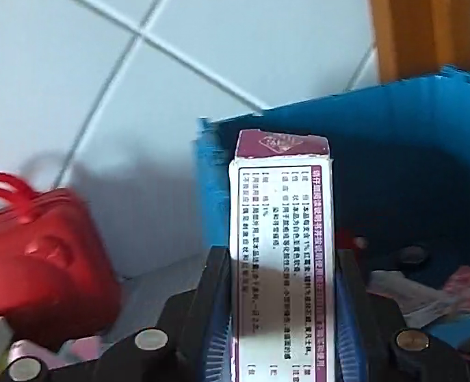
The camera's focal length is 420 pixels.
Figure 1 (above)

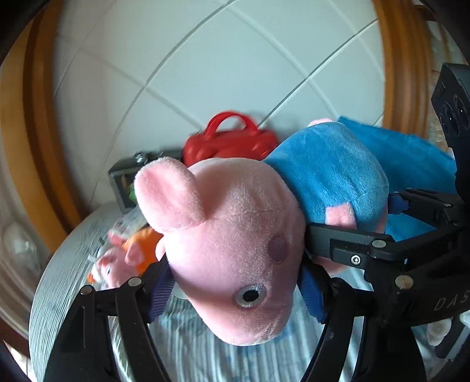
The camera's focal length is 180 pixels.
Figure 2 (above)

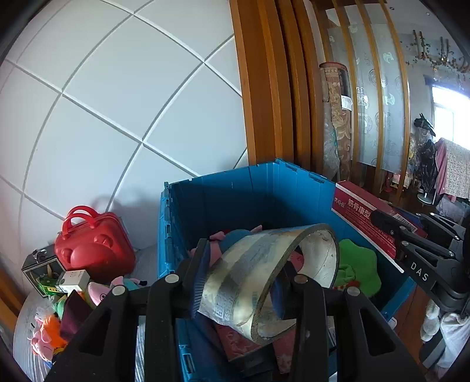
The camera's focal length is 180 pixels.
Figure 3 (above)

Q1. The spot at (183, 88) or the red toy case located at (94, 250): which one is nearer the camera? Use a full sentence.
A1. Out of the spot at (183, 88) and the red toy case located at (94, 250), closest to the camera is the red toy case located at (94, 250).

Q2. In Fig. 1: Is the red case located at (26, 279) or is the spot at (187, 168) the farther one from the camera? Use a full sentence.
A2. Of the red case located at (26, 279) and the spot at (187, 168), the one sitting further away is the spot at (187, 168).

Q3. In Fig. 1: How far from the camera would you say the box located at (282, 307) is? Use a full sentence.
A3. The z-distance from the camera to the box located at (282, 307) is 10.9 cm.

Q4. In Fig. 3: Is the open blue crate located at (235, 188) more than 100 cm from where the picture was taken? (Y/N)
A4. N

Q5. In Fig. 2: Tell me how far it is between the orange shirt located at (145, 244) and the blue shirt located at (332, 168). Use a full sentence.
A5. Going straight from the orange shirt located at (145, 244) to the blue shirt located at (332, 168) covers 37.3 cm.

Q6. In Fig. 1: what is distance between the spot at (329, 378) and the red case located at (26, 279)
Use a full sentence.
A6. The estimated distance from the red case located at (26, 279) to the spot at (329, 378) is 56.7 cm.

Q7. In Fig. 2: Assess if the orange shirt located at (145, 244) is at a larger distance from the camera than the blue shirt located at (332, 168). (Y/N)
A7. Y

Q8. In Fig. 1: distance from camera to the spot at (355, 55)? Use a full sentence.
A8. From the lens, the spot at (355, 55) is about 80.6 cm away.

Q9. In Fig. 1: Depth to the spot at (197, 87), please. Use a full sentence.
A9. The distance between the lens and the spot at (197, 87) is 72.6 cm.

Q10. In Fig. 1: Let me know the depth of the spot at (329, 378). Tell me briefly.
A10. The spot at (329, 378) is at a depth of 10.2 cm.

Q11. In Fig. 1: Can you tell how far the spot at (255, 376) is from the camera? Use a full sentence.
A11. The range from the camera to the spot at (255, 376) is 10.6 cm.

